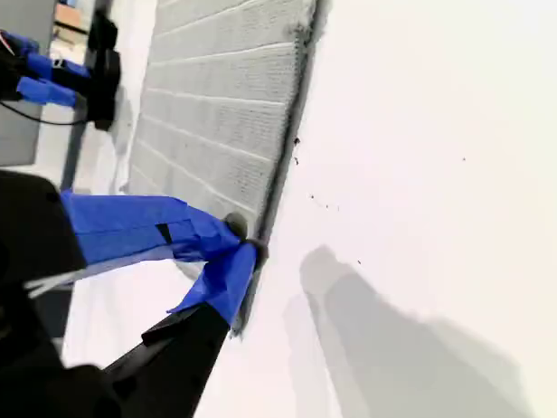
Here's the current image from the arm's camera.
The estimated depth of the spot at <288, 32> from the camera is 16.6 centimetres.
The distance from the camera to the spot at <263, 349> comes out to 16.2 centimetres.
The depth of the spot at <421, 231> is 10.5 centimetres.
